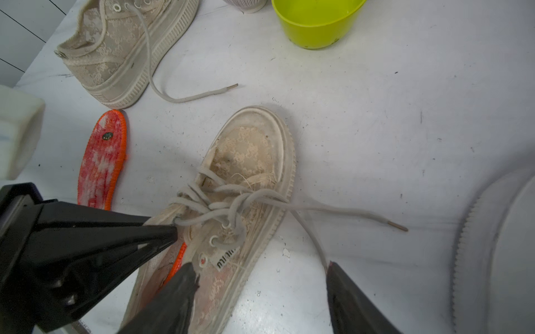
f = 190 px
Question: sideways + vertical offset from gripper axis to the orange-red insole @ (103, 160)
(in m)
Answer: Left by 0.232m, then down by 0.027m

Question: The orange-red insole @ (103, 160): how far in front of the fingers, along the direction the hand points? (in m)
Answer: 0.184m

